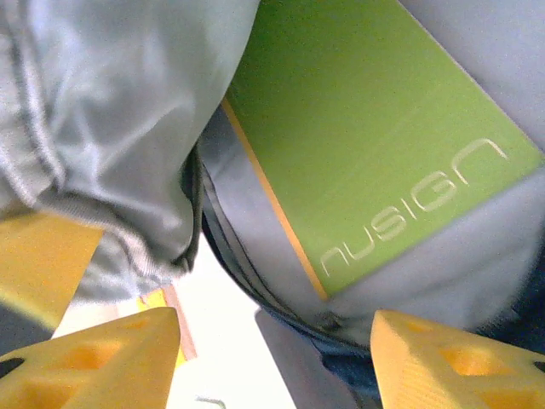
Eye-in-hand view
Prompt: In terms of distance from the camera, does the surface at (x=209, y=264) exceed the surface at (x=130, y=196)? True or false?
Response: true

Prompt: Now find how far the surface at (x=246, y=377) is from the surface at (x=209, y=264).
Response: Looks like 13.5 centimeters.

Prompt: Give me the depth of the surface at (x=444, y=338).
Response: About 7.3 centimeters from the camera.

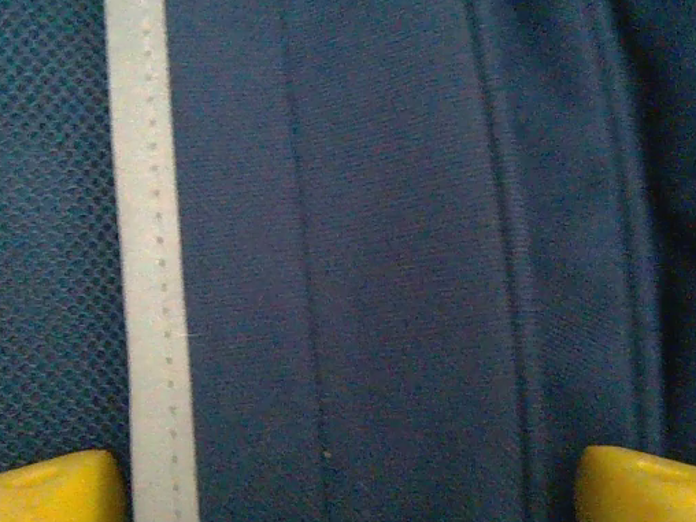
Prompt: Now find how far the surface at (x=174, y=117) is from the student bag at (x=418, y=222).
Response: Looks like 4.6 centimeters.

Prompt: Give me the depth of the student bag at (x=418, y=222).
Response: About 10.1 centimeters from the camera.

